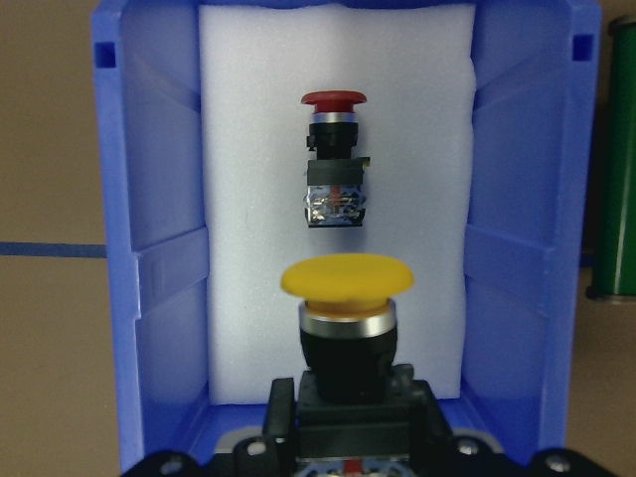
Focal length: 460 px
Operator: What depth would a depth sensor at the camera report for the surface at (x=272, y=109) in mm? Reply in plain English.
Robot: About 292 mm.
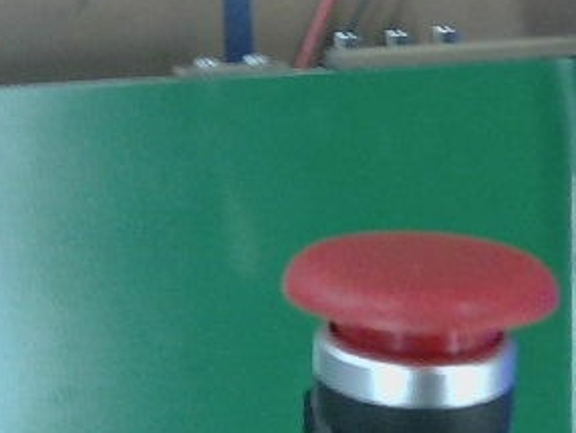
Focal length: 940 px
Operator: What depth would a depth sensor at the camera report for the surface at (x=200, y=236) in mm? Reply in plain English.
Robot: About 281 mm.
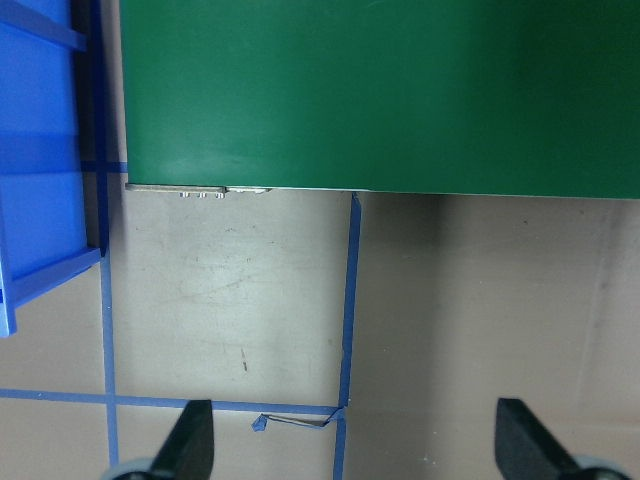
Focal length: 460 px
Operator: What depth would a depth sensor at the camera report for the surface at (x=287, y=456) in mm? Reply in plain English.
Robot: About 491 mm.
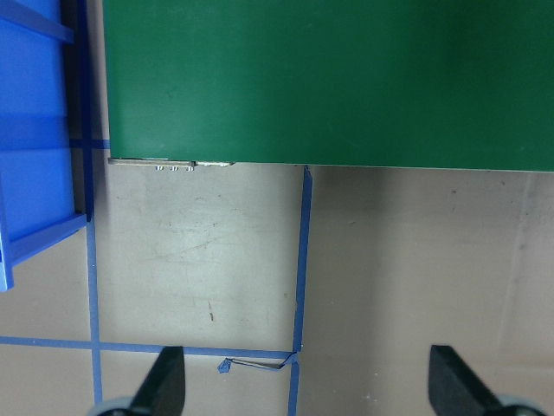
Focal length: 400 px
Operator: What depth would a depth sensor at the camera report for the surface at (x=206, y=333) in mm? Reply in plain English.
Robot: About 476 mm.
